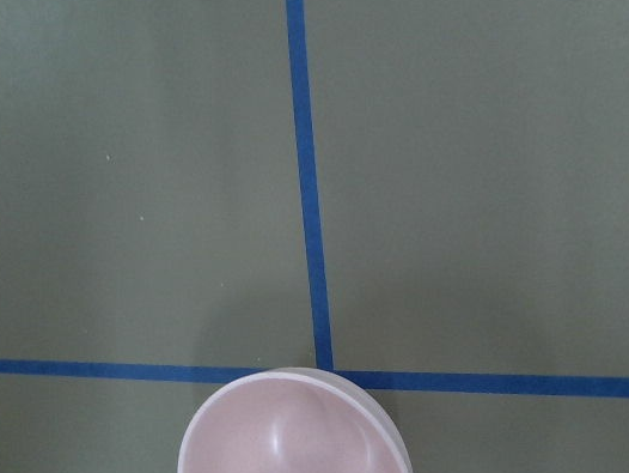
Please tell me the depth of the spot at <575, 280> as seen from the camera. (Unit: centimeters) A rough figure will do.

Around 27cm.

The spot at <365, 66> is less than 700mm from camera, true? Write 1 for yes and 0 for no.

1

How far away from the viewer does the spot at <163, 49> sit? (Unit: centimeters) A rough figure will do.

Around 34cm.

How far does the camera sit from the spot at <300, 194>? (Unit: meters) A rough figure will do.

Around 0.32m.

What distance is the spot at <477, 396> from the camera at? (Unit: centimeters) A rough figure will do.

Around 29cm.

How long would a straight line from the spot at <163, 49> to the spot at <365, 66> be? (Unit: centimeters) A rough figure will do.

Around 13cm.

